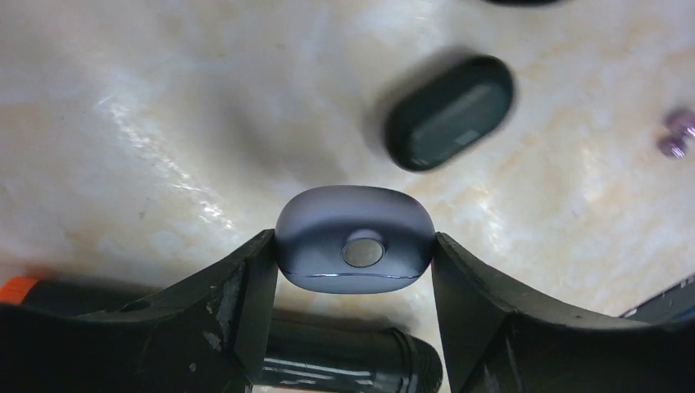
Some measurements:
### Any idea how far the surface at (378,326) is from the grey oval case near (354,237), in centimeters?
about 15.6 centimeters

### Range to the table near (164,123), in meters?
about 0.145 meters

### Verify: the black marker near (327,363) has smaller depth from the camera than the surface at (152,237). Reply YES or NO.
NO

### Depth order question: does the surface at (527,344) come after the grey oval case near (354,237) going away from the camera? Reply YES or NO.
NO

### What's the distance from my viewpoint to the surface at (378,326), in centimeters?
about 25.1 centimeters

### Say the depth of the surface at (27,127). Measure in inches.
about 5.2 inches

